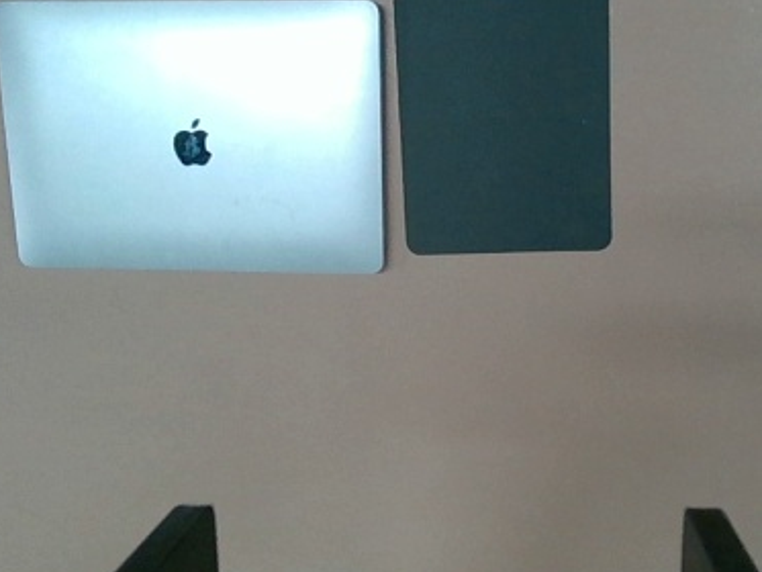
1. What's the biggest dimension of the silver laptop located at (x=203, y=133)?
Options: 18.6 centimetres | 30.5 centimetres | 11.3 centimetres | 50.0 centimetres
30.5 centimetres
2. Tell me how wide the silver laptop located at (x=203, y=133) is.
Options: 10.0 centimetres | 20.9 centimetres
20.9 centimetres
